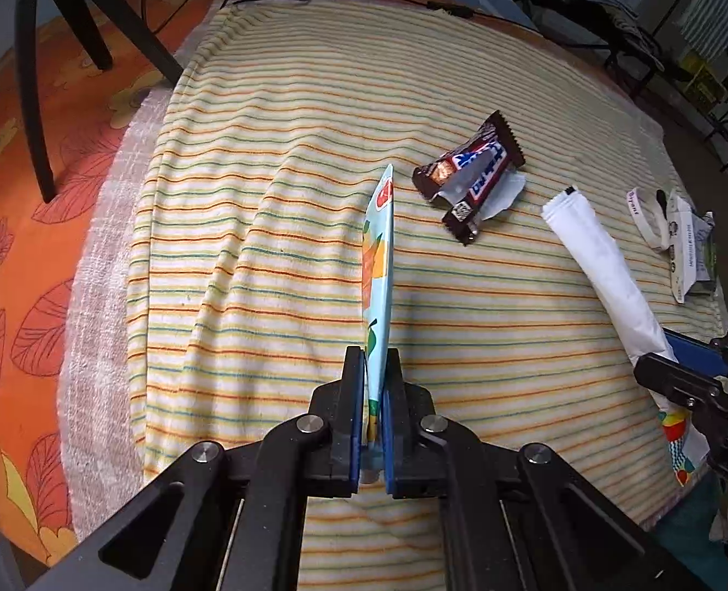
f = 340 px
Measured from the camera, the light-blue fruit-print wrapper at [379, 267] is 10 cm away.
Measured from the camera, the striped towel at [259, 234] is 15 cm away.
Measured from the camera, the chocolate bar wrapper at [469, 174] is 17 cm away.
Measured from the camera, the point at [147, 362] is 12 cm away.
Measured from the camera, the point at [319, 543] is 11 cm away.
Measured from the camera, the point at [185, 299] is 13 cm away.
